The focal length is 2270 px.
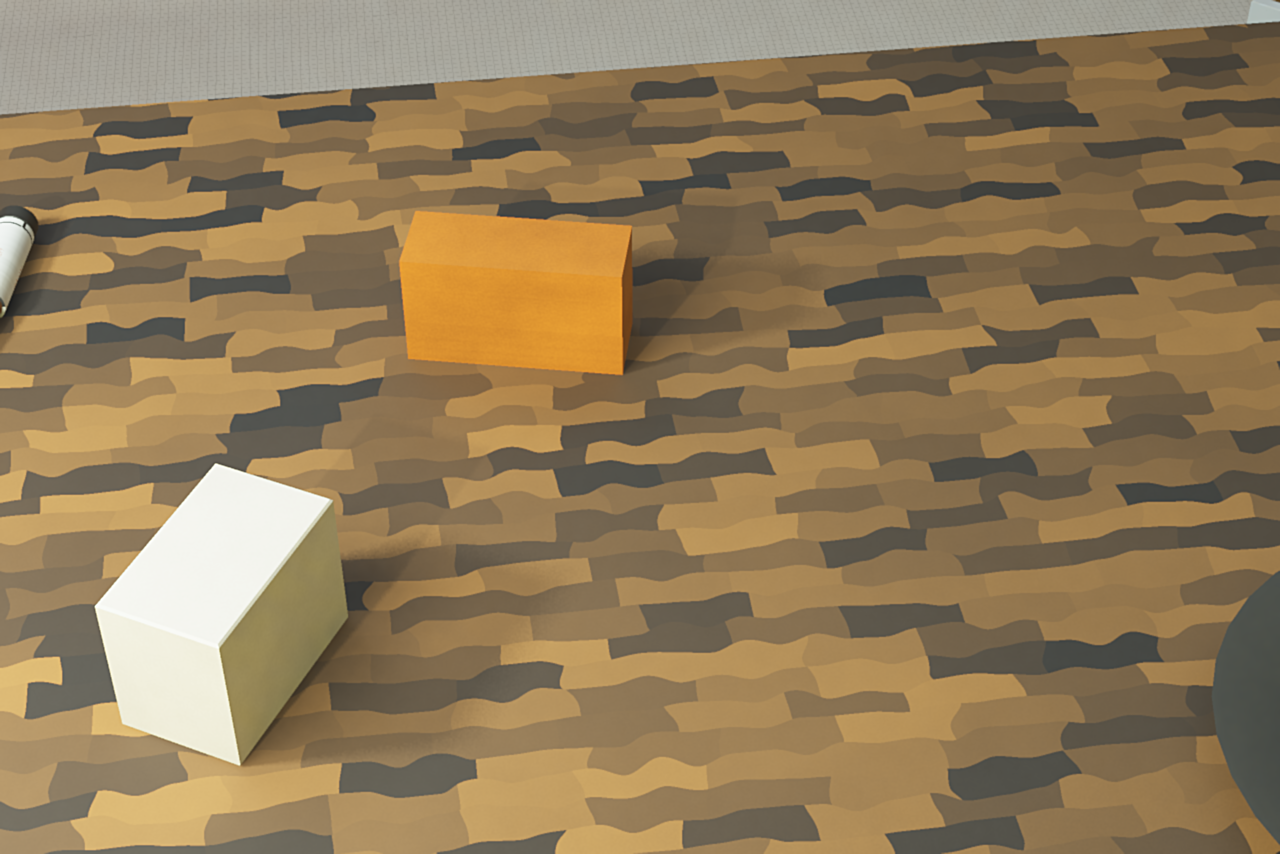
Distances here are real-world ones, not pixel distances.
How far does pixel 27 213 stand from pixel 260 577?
0.274 m

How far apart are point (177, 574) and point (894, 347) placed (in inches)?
11.70

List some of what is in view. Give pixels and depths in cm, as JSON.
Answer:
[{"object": "block", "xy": [517, 292], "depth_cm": 82.2}]

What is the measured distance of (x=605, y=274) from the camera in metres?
0.813

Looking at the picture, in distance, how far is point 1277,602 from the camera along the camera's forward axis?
73.6cm

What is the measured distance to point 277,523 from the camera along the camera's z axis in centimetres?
70.5

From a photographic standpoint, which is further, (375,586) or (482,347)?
(482,347)

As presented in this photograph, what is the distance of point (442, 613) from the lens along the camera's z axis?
752 millimetres

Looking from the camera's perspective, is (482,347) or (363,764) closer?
(363,764)

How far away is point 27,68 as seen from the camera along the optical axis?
2237 millimetres

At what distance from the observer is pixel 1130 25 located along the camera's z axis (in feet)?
7.515

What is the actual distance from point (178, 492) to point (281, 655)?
0.363 feet

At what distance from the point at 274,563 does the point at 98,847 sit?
0.099 m

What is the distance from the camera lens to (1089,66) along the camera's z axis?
0.997 meters

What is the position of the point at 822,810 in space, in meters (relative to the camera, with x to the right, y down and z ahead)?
(0.055, 0.116, 0.690)

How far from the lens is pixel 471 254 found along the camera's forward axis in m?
0.822

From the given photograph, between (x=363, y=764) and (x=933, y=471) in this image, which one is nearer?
(x=363, y=764)

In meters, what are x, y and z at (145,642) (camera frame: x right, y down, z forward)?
(-0.148, 0.065, 0.681)
